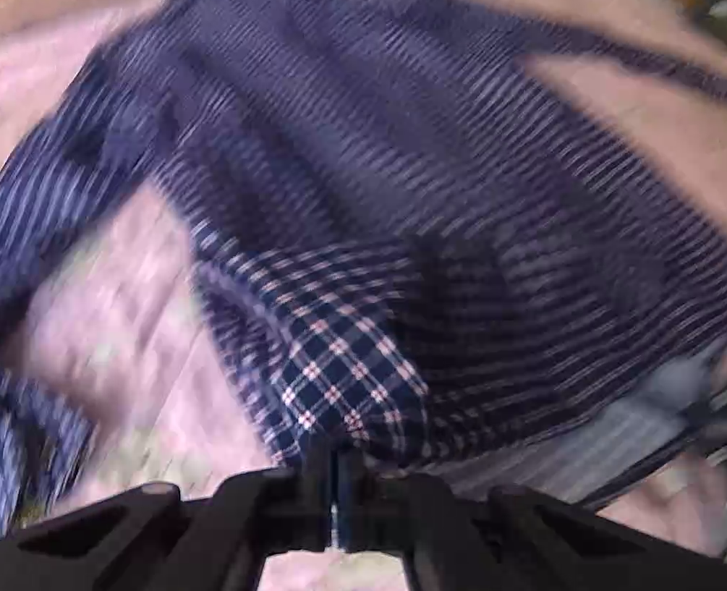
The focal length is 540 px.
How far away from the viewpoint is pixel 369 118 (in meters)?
0.431

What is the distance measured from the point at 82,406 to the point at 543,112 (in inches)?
17.62

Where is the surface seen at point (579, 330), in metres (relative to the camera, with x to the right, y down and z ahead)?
(0.138, 0.021, 0.324)

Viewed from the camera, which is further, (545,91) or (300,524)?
(545,91)

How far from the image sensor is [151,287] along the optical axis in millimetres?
331

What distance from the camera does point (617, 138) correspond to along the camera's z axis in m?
0.467

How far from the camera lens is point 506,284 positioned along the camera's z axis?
1.098ft

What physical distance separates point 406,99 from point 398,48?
0.095 m

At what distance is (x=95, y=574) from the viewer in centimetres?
5.8

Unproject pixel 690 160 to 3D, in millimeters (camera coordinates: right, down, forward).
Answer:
(342, -143, 475)

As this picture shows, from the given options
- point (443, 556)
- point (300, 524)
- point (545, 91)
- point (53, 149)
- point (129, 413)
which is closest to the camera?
point (443, 556)

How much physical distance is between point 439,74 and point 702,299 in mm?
310

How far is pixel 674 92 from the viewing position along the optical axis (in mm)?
566

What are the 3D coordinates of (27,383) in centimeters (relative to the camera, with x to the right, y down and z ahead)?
(-19.0, 4.8, 25.9)

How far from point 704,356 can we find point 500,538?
33.0 cm

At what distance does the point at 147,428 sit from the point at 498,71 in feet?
1.498

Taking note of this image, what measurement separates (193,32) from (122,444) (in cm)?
43.9

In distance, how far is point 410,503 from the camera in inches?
3.59

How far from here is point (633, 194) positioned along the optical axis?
41.6cm

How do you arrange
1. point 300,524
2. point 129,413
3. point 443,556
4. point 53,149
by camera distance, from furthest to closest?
point 53,149 → point 129,413 → point 300,524 → point 443,556

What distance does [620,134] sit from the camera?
47.6cm

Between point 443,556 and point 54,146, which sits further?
point 54,146

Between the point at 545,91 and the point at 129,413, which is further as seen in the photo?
the point at 545,91
